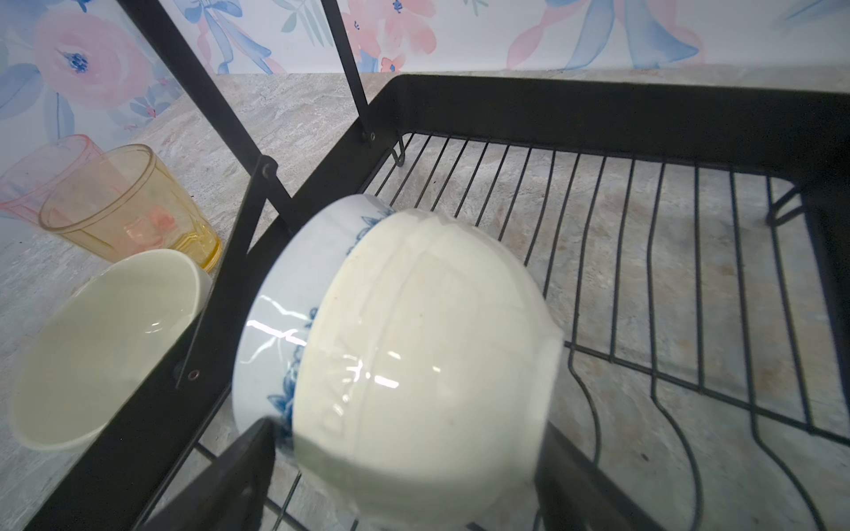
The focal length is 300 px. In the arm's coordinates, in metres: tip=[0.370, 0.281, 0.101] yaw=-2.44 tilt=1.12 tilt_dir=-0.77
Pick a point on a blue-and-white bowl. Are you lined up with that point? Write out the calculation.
Blue-and-white bowl: at (293, 288)
Where the gripper would land, going straight down: (430, 463)
Offset right in the picture ~ -0.023 m
Offset up in the picture ~ 0.031 m
Picture right, in the arm's axes = (cos(yaw), sin(yaw)) = (cos(-2.44), sin(-2.44)) = (-0.764, -0.645)
Picture up, in the arm's axes = (-sin(yaw), cos(yaw)) = (0.645, -0.764)
Move = offset right * picture right + offset up * picture up = -0.023 * (-0.764, -0.645) + 0.031 * (0.645, -0.764) = (0.038, -0.009) m
New position = tip + move = (0.370, 0.281) + (0.038, -0.009) = (0.408, 0.272) m
Distance to move = sqrt(0.038**2 + (-0.009)**2) = 0.039 m
Lined up (within 0.02 m)? 0.039 >= 0.02, so no
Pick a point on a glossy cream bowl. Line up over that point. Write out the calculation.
Glossy cream bowl: at (429, 367)
Where the gripper would land, going straight down: (430, 463)
Offset right in the picture ~ 0.014 m
Offset up in the picture ~ 0.009 m
Picture right, in the arm's axes = (cos(yaw), sin(yaw)) = (cos(-2.44), sin(-2.44)) = (-0.764, -0.645)
Picture up, in the arm's axes = (-sin(yaw), cos(yaw)) = (0.645, -0.764)
Move = offset right * picture right + offset up * picture up = 0.014 * (-0.764, -0.645) + 0.009 * (0.645, -0.764) = (-0.005, -0.016) m
New position = tip + move = (0.370, 0.281) + (-0.005, -0.016) = (0.365, 0.265) m
Distance to move = sqrt((-0.005)**2 + (-0.016)**2) = 0.017 m
Lined up before the move (within 0.02 m)? 0.017 < 0.02, so yes
